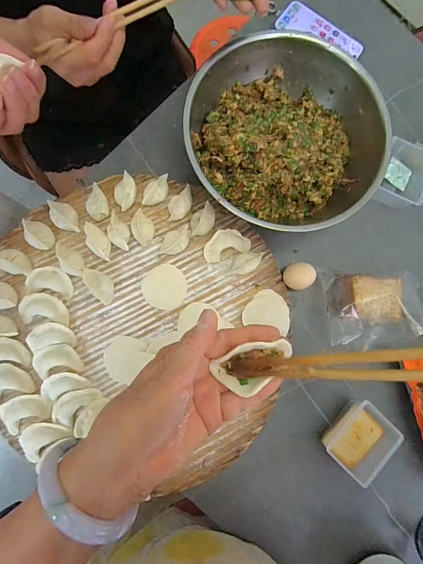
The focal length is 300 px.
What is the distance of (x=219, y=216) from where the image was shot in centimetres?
44.8

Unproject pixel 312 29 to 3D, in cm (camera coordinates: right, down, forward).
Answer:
(16.8, -42.0, 50.2)

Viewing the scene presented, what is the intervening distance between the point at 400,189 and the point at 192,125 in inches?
13.41

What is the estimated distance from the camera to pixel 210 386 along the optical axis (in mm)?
231

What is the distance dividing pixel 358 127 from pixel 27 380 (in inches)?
22.77

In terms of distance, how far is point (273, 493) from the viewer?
1.399ft

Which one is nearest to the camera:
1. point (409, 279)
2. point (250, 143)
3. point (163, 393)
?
point (163, 393)

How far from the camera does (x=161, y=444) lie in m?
0.185

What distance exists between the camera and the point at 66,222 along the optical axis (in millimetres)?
406

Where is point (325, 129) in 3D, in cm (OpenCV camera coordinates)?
(16.2, -21.8, 43.1)

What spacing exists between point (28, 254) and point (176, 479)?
36.4 cm

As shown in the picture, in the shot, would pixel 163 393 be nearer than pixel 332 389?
Yes

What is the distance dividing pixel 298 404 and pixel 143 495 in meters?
0.318

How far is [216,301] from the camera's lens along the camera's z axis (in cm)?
43.6

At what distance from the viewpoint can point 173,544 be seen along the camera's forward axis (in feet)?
1.248

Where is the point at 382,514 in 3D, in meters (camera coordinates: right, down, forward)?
(0.251, 0.342, 0.443)

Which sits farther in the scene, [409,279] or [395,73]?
[395,73]

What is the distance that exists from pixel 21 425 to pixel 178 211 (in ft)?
1.160

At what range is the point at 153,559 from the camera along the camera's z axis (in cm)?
35.9

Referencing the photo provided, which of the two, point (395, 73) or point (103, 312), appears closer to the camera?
point (103, 312)

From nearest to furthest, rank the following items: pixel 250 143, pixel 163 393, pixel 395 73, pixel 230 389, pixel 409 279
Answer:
pixel 163 393 < pixel 230 389 < pixel 250 143 < pixel 409 279 < pixel 395 73

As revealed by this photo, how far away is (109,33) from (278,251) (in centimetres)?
33.6

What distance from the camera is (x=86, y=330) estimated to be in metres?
0.418
